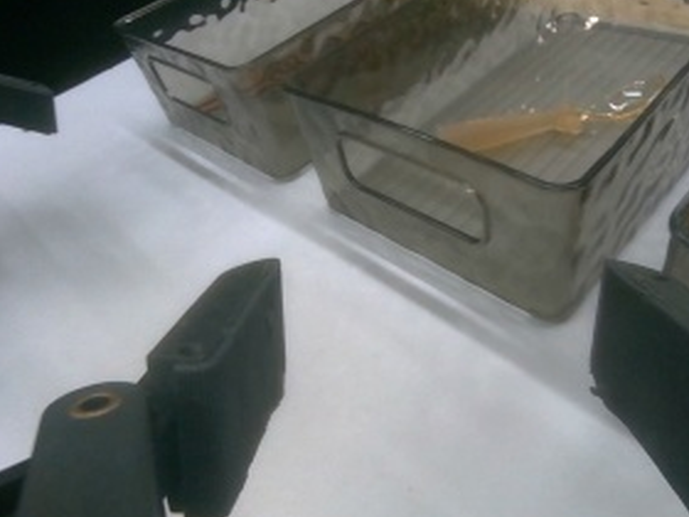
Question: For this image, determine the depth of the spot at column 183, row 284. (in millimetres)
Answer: Around 292mm.

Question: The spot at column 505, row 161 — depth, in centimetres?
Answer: Looks like 29.4cm.

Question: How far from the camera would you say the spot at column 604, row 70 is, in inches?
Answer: I'd estimate 13.2in.

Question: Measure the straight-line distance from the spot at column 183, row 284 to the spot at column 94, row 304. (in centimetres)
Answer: The distance is about 4.9cm.

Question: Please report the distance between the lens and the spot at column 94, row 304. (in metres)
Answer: That's 0.297m.

